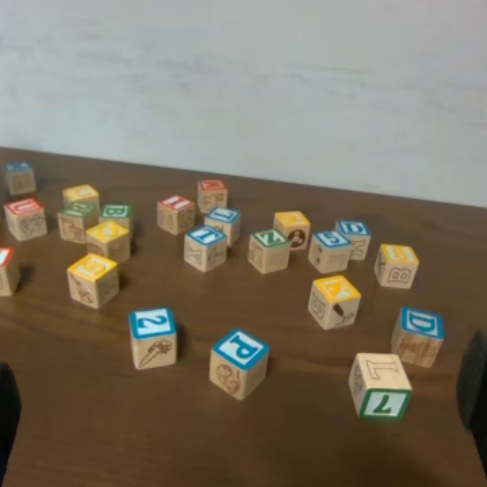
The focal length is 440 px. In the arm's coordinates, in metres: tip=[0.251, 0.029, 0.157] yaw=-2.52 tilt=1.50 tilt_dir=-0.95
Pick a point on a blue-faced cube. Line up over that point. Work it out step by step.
Blue-faced cube: pixel (418, 330)
Where the gripper would land: below the image
Gap right in the image ≈ 0.141 m
Gap up in the image ≈ 0.189 m
Image right, in the arm's axes = (cos(yaw), sin(yaw)) = (cos(-2.52), sin(-2.52)) = (-0.813, -0.582)
Image up, in the arm's axes = (-sin(yaw), cos(yaw)) = (0.582, -0.813)
Move = gap right × image right + gap up × image up = 0.141 × (-0.813, -0.582) + 0.189 × (0.582, -0.813) = (-0.005, -0.236) m
Target = tip + move = (0.251, 0.029) + (-0.005, -0.236) = (0.246, -0.207) m
Length of the move = √((-0.005)² + (-0.236)²) = 0.236 m
Lined up before moving (within 0.02 m)? 0.236 ≥ 0.02, so no
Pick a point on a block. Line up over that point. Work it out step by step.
Block: pixel (241, 352)
Where the gripper would land: below the image
Gap right in the image ≈ 0.009 m
Gap up in the image ≈ 0.156 m
Image right, in the arm's axes = (cos(yaw), sin(yaw)) = (cos(-2.52), sin(-2.52)) = (-0.813, -0.582)
Image up, in the arm's axes = (-sin(yaw), cos(yaw)) = (0.582, -0.813)
Move = gap right × image right + gap up × image up = 0.009 × (-0.813, -0.582) + 0.156 × (0.582, -0.813) = (0.083, -0.132) m
Target = tip + move = (0.251, 0.029) + (0.083, -0.132) = (0.334, -0.103) m
Length of the move = √(0.083² + (-0.132)²) = 0.156 m
Lined up before moving (within 0.02 m)? 0.156 ≥ 0.02, so no
